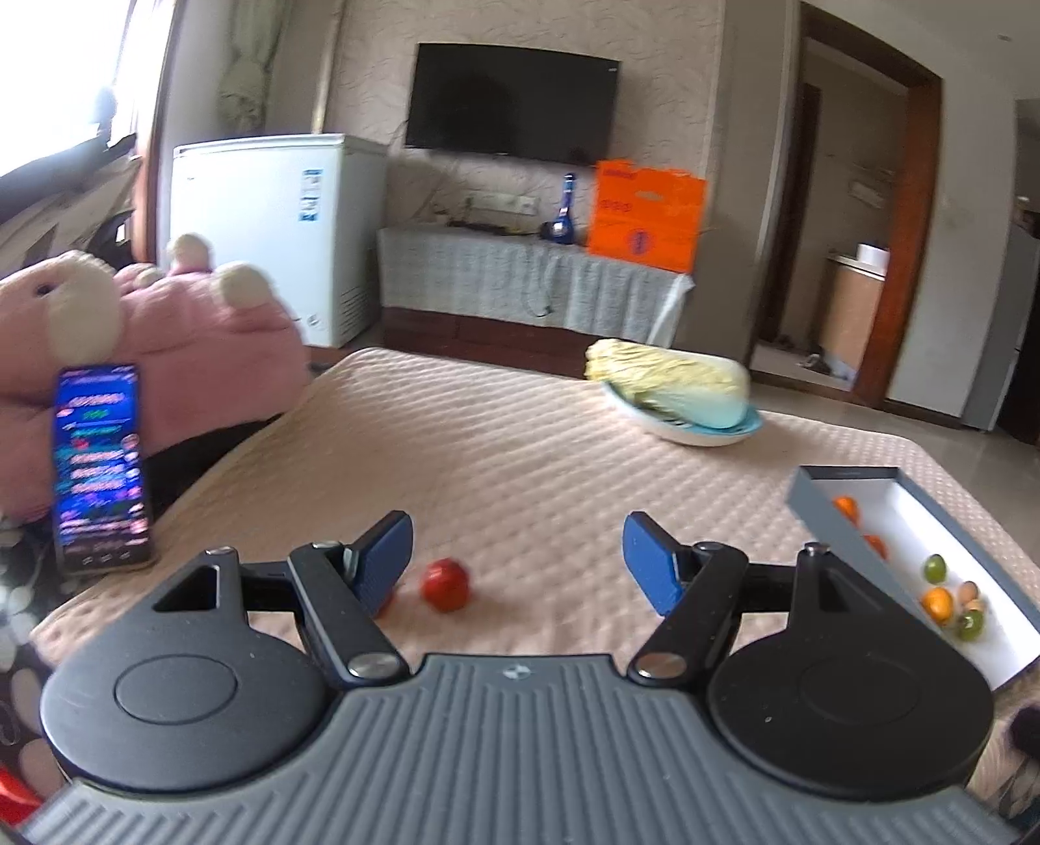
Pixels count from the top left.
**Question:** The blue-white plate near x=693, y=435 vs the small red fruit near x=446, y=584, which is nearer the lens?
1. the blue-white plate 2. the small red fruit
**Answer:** 2

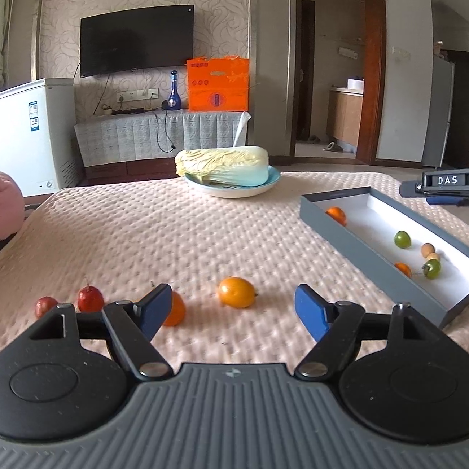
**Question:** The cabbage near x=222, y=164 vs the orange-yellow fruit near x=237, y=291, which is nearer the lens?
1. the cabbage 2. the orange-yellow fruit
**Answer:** 2

